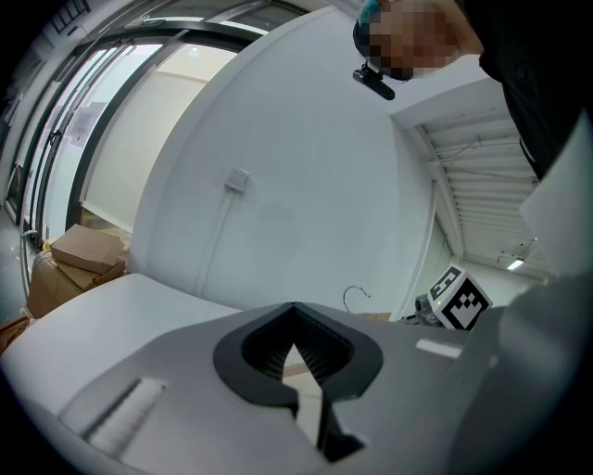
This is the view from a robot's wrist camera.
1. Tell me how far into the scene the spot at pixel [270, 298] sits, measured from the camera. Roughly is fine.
68 centimetres
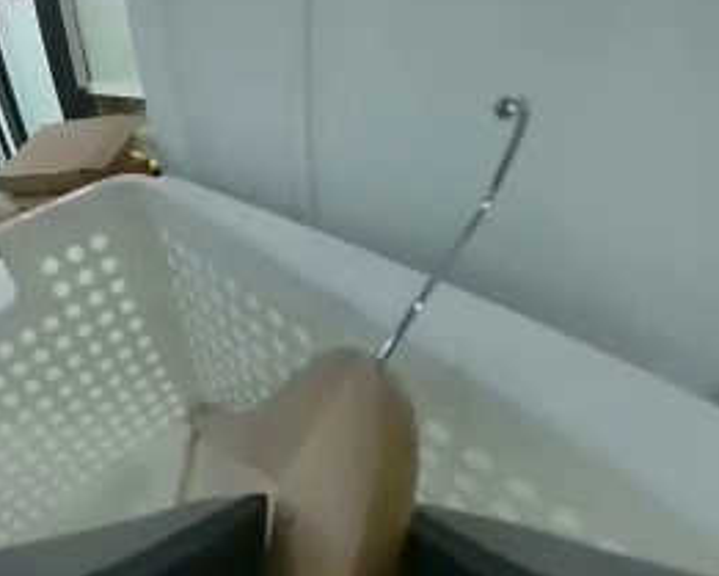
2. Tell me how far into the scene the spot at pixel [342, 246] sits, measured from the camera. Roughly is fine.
57 centimetres
